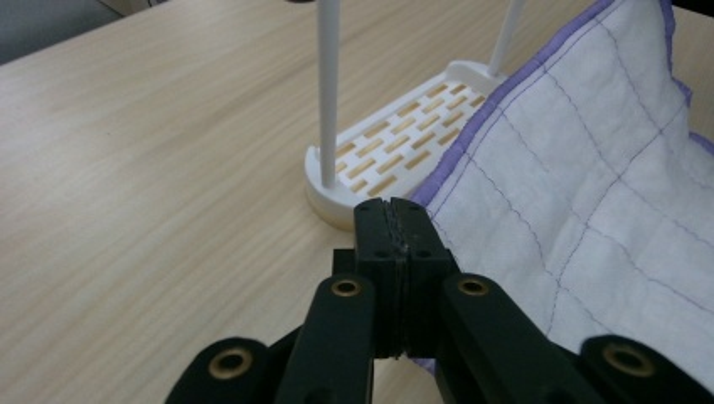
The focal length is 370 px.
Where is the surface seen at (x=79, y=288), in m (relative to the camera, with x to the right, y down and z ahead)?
(-0.140, 0.044, 0.183)

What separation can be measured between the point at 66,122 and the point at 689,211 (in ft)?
1.34

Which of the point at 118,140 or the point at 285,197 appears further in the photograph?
the point at 118,140

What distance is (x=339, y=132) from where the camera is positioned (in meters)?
0.26

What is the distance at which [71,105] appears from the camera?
26.5 cm

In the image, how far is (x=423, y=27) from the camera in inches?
13.61

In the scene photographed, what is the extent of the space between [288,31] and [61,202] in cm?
22.8

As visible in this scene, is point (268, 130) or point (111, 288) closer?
point (111, 288)

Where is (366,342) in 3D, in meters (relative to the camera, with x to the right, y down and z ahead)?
(0.001, 0.022, 0.058)

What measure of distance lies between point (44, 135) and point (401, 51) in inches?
10.88

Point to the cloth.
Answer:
[590, 169]

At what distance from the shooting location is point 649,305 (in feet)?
0.60

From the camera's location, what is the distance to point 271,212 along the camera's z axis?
215 mm

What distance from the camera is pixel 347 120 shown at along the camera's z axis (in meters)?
0.26

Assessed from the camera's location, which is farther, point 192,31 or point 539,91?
point 192,31

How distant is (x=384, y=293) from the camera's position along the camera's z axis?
0.265 ft

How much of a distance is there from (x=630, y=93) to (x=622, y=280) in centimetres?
11.4

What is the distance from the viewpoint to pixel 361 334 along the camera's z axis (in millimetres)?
60
